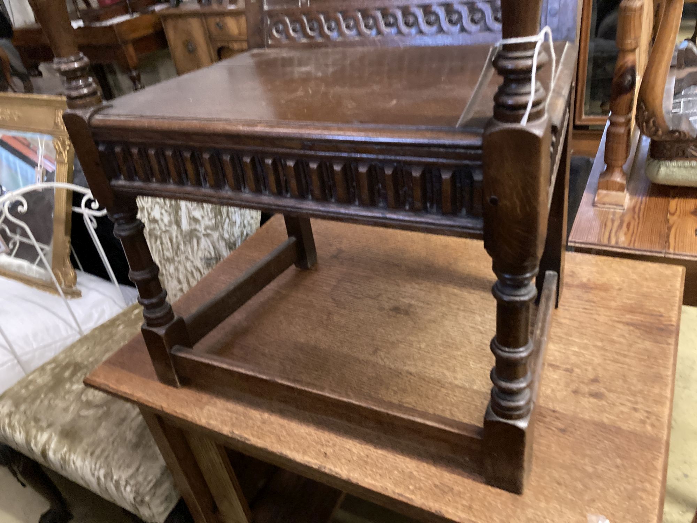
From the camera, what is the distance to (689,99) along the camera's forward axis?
131cm

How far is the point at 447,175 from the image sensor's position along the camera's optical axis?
455mm

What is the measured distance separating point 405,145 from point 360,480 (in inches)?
15.9

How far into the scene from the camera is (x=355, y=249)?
1.09 meters

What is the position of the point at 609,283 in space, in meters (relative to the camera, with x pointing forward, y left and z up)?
(0.88, -0.43, -0.04)

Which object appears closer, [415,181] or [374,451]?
[415,181]

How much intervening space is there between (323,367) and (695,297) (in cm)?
85

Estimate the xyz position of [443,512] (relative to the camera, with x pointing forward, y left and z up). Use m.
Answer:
(0.59, -0.11, -0.28)

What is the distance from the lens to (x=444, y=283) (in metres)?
0.94

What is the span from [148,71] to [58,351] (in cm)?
183

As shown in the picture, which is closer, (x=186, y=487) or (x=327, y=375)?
(x=327, y=375)

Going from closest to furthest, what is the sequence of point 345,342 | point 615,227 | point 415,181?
point 415,181 → point 345,342 → point 615,227

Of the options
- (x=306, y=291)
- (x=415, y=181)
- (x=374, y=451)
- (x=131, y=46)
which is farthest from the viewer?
(x=131, y=46)

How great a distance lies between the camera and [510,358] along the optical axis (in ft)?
1.68

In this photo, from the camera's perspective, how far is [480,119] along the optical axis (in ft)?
1.51

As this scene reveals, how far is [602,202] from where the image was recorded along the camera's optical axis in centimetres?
129

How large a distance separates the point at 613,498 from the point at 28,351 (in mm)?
1359

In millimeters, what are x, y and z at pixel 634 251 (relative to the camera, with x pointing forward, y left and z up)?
(1138, -614, 22)

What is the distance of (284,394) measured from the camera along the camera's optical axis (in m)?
0.71

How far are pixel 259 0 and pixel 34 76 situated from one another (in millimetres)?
2304

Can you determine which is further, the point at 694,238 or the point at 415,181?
the point at 694,238

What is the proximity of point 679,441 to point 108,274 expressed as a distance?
1683 mm

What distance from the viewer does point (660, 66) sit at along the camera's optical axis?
110 cm
